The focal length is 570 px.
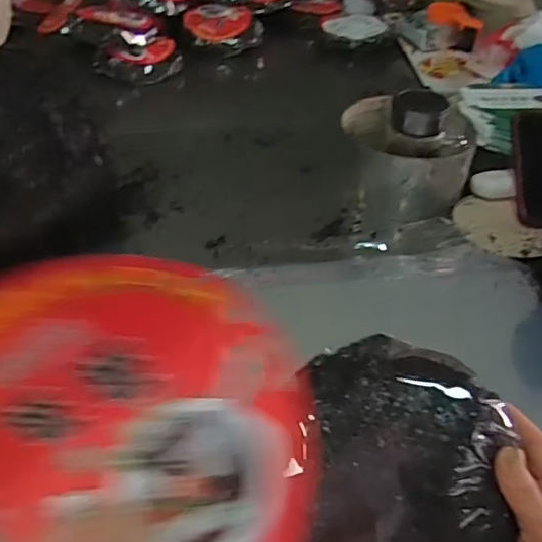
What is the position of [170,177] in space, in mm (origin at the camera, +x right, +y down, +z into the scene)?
(-151, -140, 869)

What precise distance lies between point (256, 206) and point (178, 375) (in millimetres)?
638

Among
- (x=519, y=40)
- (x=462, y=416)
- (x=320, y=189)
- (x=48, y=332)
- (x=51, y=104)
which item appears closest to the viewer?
(x=48, y=332)

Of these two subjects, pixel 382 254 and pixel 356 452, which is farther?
pixel 382 254

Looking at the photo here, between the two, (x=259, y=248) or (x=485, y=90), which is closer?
(x=259, y=248)

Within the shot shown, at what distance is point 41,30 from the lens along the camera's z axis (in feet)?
4.011

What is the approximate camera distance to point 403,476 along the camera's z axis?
0.299 m

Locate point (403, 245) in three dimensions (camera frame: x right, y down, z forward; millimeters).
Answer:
(171, -33, 729)

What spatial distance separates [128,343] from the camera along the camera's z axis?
18.2cm

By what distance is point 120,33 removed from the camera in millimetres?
1100

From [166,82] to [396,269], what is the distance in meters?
0.653

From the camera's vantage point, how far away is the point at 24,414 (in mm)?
194

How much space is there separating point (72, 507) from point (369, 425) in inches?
6.64

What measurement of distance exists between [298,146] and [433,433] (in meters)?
0.687

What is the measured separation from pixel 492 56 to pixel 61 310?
1.136 meters

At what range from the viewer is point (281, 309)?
0.716 m

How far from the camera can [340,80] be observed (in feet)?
3.924

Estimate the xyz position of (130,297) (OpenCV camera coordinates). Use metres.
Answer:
(-0.042, 0.008, 0.172)

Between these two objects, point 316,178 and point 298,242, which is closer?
point 298,242

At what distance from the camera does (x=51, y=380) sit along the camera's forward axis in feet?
0.611

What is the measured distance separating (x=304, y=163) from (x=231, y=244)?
8.60 inches

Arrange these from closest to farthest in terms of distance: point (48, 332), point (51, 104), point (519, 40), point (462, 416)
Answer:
point (48, 332)
point (462, 416)
point (51, 104)
point (519, 40)

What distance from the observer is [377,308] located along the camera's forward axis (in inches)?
28.56
